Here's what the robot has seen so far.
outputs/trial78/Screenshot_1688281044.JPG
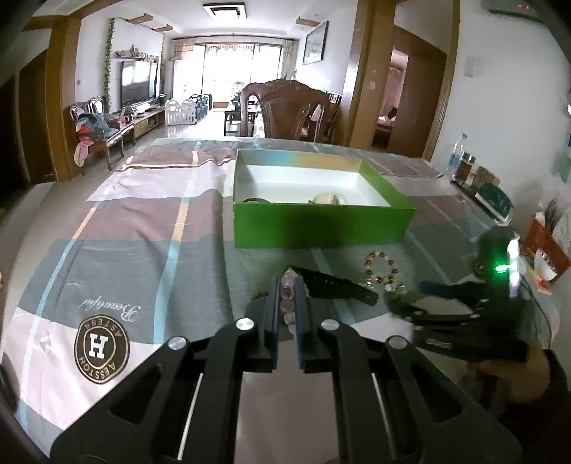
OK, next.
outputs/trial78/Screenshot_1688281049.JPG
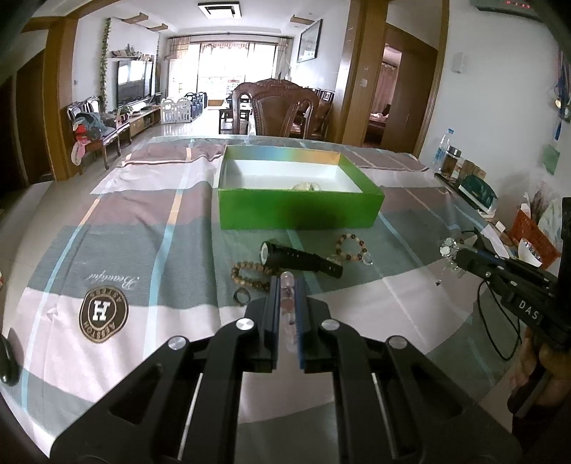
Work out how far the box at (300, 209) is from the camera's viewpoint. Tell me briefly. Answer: I'd estimate 33.2 centimetres.
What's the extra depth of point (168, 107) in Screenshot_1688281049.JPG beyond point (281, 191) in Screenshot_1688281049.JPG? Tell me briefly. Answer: Point (168, 107) in Screenshot_1688281049.JPG is 342.9 centimetres farther back.
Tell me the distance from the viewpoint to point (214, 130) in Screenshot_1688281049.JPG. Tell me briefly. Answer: The depth is 358.0 centimetres.
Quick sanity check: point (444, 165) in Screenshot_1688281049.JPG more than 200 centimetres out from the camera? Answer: no
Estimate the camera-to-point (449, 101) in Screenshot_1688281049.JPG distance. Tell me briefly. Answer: Roughly 82.6 centimetres.
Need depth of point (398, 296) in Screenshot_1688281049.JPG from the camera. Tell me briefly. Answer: 27.0 centimetres from the camera.
